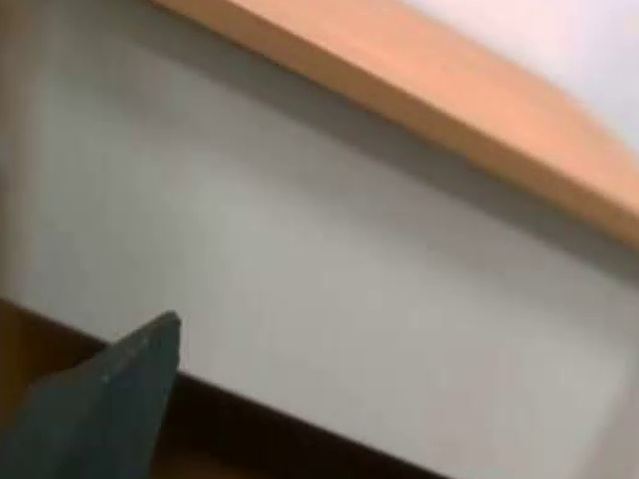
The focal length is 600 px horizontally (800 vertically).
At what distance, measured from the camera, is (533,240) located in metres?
0.291

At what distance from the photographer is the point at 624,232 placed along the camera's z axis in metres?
0.275

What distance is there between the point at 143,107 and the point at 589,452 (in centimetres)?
27.6

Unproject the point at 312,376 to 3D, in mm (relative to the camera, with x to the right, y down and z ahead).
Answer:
(-3, 57, 329)

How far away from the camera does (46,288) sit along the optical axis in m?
0.331

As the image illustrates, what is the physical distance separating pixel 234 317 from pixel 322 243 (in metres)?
0.059

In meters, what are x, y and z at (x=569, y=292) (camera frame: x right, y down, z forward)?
(0.128, 0.020, 0.299)

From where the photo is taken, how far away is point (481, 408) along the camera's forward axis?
324 millimetres

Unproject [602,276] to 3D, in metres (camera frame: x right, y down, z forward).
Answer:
(0.145, 0.014, 0.296)

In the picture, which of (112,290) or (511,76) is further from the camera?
(511,76)

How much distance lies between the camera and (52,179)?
0.309 meters

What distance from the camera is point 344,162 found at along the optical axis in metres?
0.287

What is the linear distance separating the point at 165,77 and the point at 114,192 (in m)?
0.053

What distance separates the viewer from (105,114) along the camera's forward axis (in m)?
0.295

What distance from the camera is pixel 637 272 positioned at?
0.295m

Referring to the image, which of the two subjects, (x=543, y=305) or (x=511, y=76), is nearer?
(x=543, y=305)

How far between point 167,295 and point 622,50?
1.582 feet

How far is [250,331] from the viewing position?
324 mm

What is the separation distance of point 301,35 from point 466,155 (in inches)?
3.14

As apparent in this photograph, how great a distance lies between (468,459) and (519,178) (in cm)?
13.6
